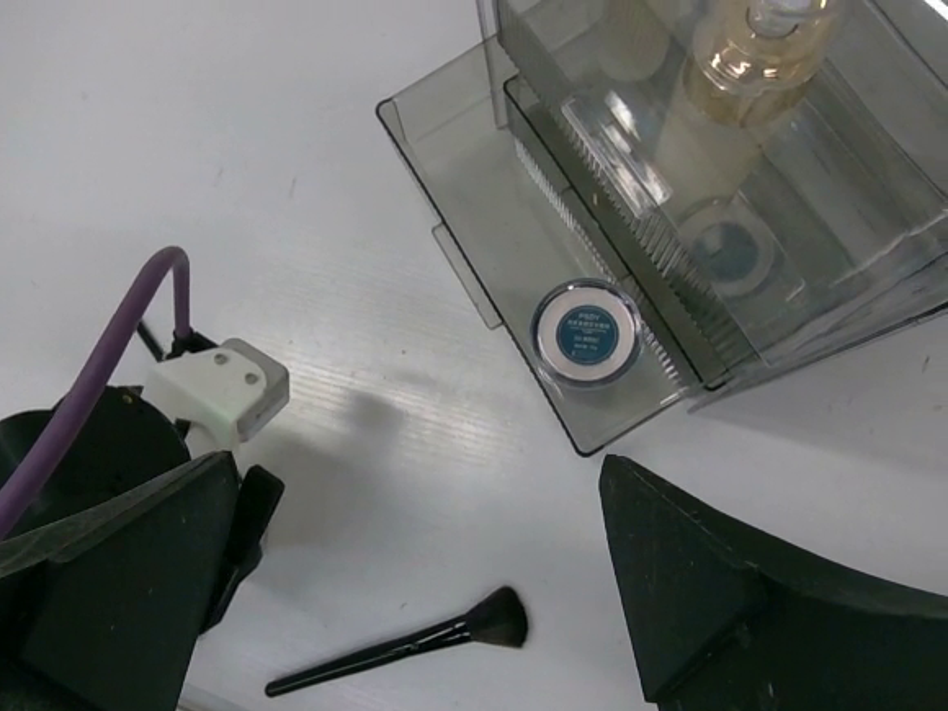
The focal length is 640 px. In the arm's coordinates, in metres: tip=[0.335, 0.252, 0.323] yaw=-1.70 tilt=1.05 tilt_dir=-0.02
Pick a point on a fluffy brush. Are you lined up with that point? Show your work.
Fluffy brush: at (496, 621)
Where the gripper would land, going straight down: (518, 486)
Gap right in the picture ~ -0.016 m
Gap up in the picture ~ -0.089 m
Picture right, in the arm's axes = (cos(yaw), sin(yaw)) = (cos(-1.70), sin(-1.70)) = (-0.129, -0.992)
Picture up, in the arm's axes = (-sin(yaw), cos(yaw)) = (0.992, -0.129)
Move = gap right * picture right + gap up * picture up = -0.016 * (-0.129, -0.992) + (-0.089) * (0.992, -0.129) = (-0.086, 0.027) m
New position = tip + move = (0.335, 0.252) + (-0.086, 0.027) = (0.249, 0.279) m
Length of the move = sqrt((-0.086)**2 + 0.027**2) = 0.090 m
Lined up (within 0.02 m)? 0.090 >= 0.02, so no
